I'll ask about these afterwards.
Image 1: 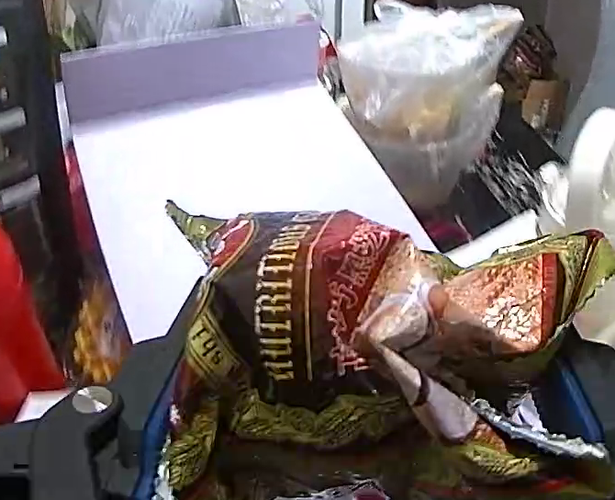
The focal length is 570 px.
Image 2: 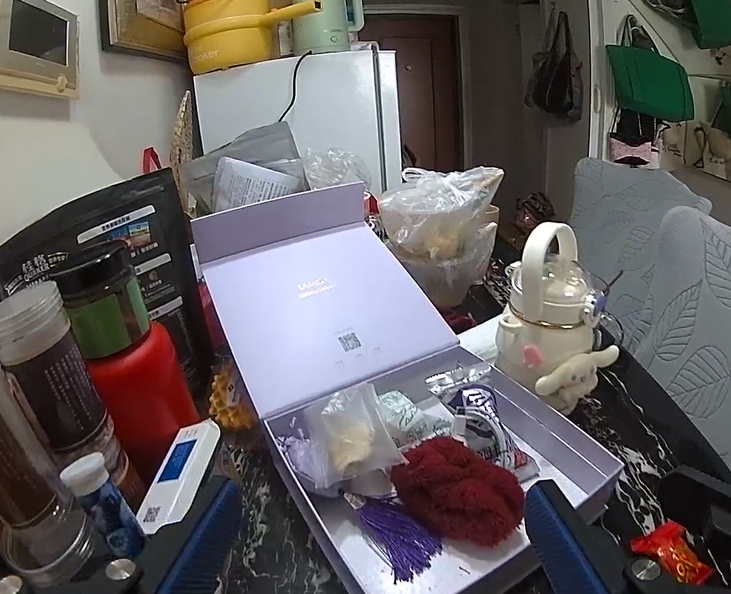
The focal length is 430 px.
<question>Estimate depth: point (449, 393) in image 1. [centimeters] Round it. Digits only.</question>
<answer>7</answer>
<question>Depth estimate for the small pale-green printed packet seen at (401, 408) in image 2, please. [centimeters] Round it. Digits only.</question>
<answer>36</answer>
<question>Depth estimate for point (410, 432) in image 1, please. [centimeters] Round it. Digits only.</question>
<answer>8</answer>
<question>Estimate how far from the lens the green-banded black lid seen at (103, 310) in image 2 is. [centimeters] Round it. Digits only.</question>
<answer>28</answer>
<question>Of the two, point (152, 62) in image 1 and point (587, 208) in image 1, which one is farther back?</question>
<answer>point (152, 62) in image 1</answer>
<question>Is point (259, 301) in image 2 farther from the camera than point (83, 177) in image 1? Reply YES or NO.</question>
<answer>YES</answer>
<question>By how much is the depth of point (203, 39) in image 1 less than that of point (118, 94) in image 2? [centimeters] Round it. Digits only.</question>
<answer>26</answer>
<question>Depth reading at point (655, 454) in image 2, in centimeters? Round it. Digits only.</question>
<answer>34</answer>
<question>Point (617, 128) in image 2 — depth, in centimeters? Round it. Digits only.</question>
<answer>165</answer>
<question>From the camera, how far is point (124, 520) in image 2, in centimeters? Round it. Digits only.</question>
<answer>21</answer>
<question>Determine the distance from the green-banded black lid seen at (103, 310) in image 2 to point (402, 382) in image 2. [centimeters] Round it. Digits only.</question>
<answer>29</answer>
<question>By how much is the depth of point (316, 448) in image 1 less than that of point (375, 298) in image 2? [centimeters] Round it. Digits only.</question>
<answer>39</answer>
